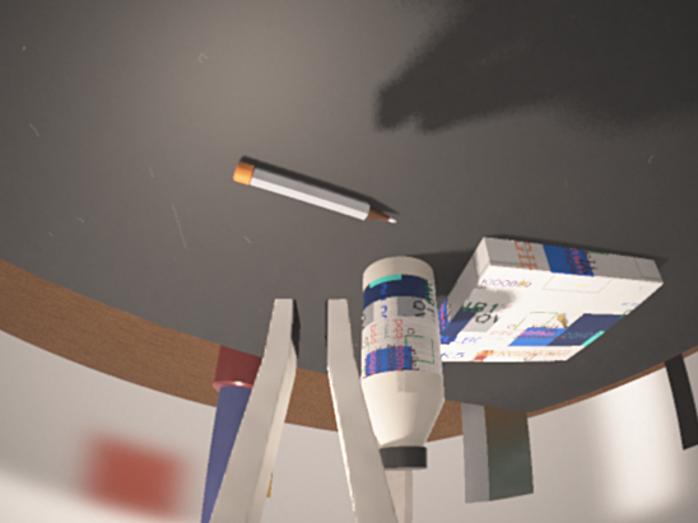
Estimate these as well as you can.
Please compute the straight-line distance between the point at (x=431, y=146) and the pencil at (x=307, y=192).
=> The straight-line distance between the point at (x=431, y=146) and the pencil at (x=307, y=192) is 71 millimeters.
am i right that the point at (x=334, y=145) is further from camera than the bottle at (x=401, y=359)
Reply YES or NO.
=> NO
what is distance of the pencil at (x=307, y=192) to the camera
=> From the lens, the pencil at (x=307, y=192) is about 200 millimeters away.
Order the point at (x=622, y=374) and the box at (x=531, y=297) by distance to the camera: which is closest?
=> Comparing the point at (x=622, y=374) with the box at (x=531, y=297), the nearer to the camera is the box at (x=531, y=297).
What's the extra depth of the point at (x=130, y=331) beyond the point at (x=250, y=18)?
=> Compared with the point at (x=250, y=18), the point at (x=130, y=331) is farther from the lens by 2251 millimeters.
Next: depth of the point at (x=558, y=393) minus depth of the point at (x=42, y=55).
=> How much farther the point at (x=558, y=393) is than the point at (x=42, y=55) from the camera: 460 millimeters.
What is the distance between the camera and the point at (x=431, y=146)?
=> The point at (x=431, y=146) sits 183 millimeters from the camera.
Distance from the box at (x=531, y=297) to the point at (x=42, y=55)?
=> Between the point at (x=42, y=55) and the box at (x=531, y=297), the distance is 348 millimeters.
